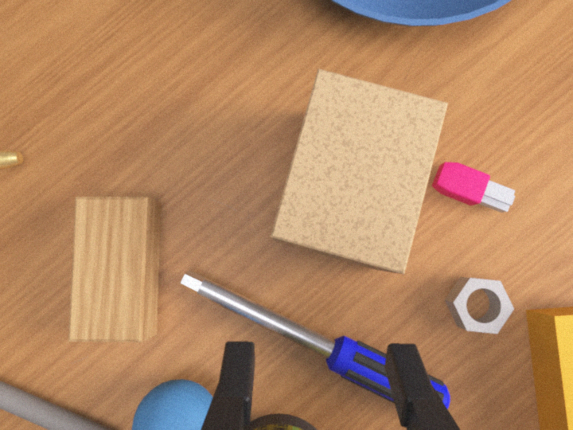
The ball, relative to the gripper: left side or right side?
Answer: left
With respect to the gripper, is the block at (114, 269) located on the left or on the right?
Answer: left
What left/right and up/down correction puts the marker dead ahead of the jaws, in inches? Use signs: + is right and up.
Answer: -5.0, -4.2
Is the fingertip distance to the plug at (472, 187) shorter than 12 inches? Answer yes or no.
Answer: Yes.
